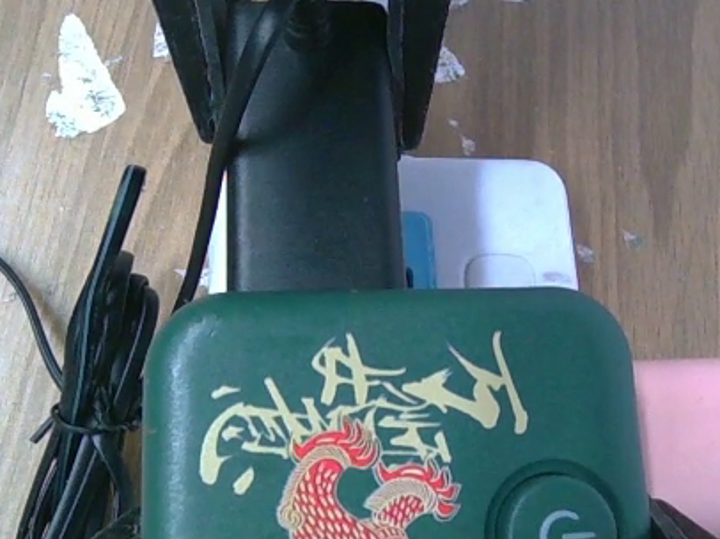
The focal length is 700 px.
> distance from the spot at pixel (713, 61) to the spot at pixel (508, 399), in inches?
7.2
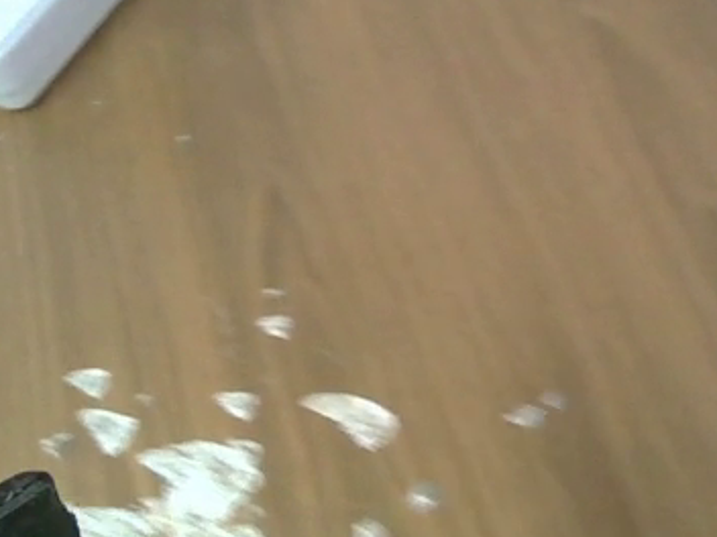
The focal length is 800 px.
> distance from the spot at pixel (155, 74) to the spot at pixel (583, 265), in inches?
6.9
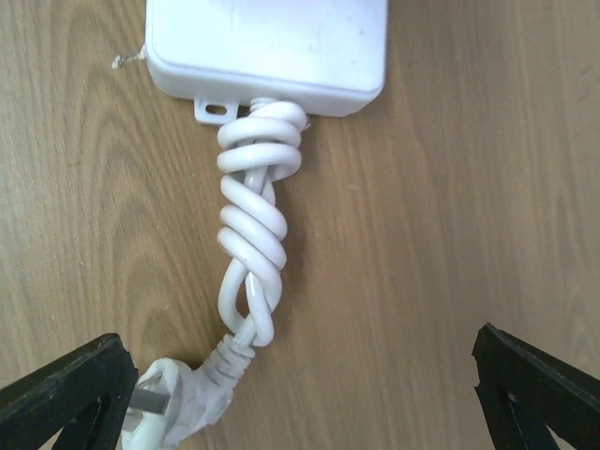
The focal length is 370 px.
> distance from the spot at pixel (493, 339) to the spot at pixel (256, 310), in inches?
2.8
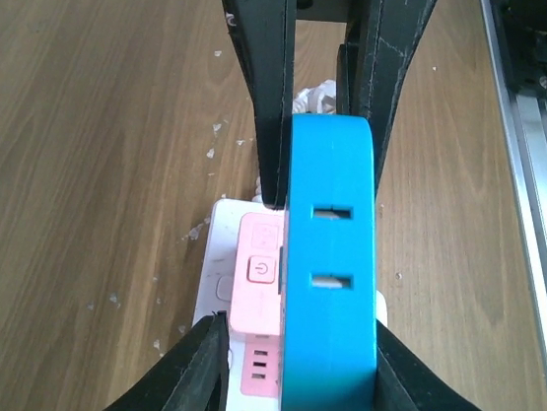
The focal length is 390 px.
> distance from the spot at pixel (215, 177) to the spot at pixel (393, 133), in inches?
6.3
